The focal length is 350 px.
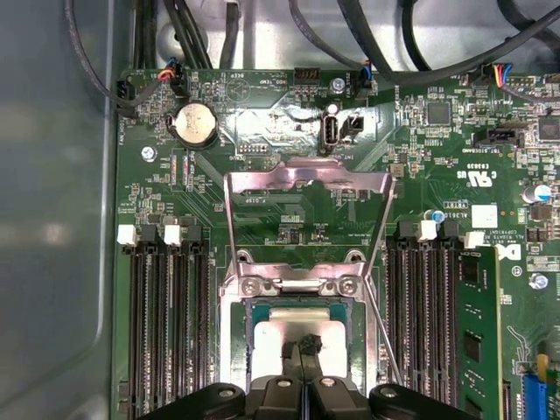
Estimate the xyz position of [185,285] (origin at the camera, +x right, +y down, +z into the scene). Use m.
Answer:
(-0.045, 0.034, 0.167)

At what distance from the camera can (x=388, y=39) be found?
0.194 metres

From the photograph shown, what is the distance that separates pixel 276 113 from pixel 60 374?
0.482 ft

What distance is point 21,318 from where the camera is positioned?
0.111 meters

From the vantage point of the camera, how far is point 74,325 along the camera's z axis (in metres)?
0.141

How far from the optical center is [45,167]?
0.124 m

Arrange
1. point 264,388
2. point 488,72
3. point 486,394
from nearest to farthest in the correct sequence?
point 264,388 → point 486,394 → point 488,72

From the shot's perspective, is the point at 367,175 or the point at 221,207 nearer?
the point at 367,175

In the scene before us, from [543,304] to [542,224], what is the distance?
4.1 cm

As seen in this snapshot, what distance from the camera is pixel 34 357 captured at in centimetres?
11.7

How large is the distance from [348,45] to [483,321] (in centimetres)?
15.6

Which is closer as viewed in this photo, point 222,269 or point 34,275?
point 34,275

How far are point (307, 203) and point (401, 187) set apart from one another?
0.048 m

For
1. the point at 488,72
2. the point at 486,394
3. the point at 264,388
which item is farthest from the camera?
the point at 488,72

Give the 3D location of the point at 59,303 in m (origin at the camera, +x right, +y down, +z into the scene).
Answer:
(-0.084, 0.034, 0.131)

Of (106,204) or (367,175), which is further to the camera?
(106,204)

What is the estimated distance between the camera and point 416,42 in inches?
7.63

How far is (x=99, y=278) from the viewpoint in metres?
0.161

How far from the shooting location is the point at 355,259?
17.3 centimetres

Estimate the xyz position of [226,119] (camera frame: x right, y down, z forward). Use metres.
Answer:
(-0.027, -0.048, 0.176)

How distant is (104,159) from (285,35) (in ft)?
0.387

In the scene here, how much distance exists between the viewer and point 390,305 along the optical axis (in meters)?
0.170

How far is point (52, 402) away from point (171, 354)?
0.051 meters
